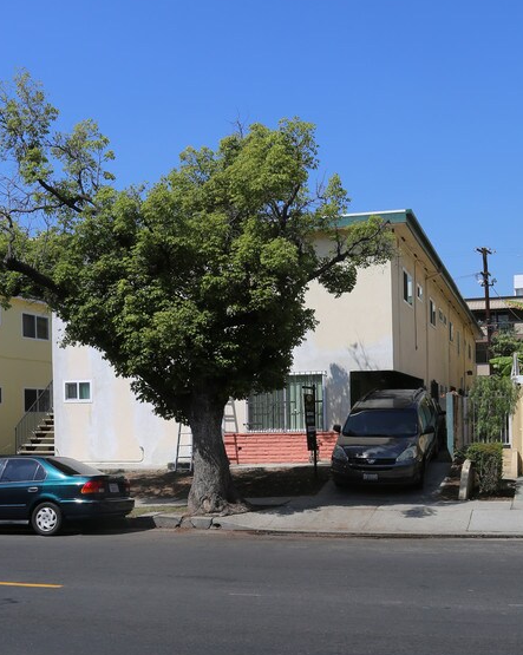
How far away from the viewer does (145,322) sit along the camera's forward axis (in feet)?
48.7

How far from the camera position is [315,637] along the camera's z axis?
7347mm

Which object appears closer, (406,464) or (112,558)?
(112,558)

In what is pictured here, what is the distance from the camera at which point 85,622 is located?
8.13 metres

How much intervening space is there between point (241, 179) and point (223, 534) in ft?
20.3

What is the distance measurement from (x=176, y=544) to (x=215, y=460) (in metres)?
3.02

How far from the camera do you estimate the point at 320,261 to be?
722 inches

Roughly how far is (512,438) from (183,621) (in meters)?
13.4

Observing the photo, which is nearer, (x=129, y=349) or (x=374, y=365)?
(x=129, y=349)

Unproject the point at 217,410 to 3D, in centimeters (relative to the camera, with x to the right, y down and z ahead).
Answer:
(-84, 160, 1662)

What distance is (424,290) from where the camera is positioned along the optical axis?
97.1ft

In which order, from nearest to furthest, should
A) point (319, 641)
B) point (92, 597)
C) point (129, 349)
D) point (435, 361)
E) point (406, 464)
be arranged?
point (319, 641), point (92, 597), point (129, 349), point (406, 464), point (435, 361)

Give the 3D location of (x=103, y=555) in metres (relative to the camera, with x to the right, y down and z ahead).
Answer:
(-2.33, 3.35, 12.60)

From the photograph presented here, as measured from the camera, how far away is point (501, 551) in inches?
475

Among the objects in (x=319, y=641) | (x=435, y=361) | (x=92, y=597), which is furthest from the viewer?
(x=435, y=361)

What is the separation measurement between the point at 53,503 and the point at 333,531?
493 centimetres

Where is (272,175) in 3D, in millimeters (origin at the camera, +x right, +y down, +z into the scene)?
(182, -2605, 14845)

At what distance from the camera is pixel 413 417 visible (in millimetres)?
19092

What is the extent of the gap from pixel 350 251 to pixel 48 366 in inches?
803

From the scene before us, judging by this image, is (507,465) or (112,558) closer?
(112,558)

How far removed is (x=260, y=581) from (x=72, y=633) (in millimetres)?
2932

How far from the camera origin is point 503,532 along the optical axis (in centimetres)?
1366

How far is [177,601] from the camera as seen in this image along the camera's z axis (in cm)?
903
